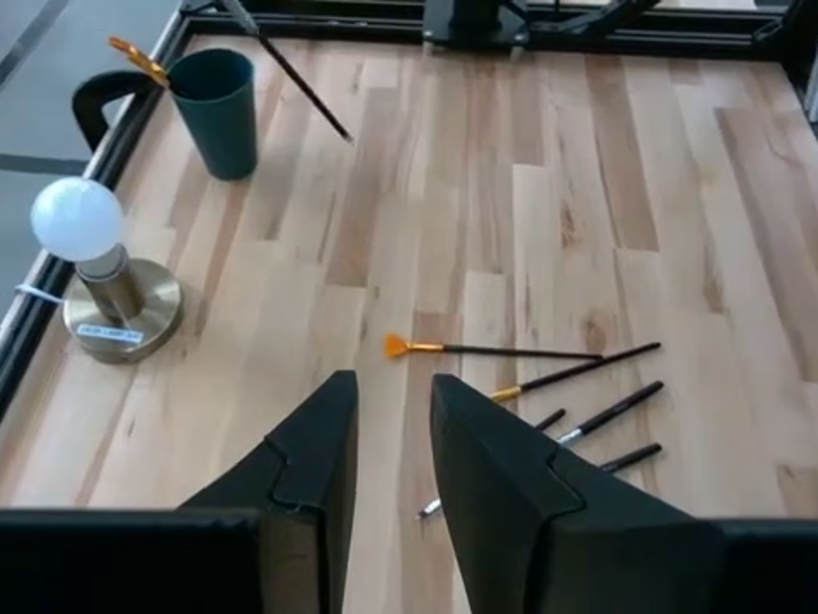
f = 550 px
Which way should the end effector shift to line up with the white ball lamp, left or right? left
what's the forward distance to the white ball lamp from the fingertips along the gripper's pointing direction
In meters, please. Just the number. 0.327
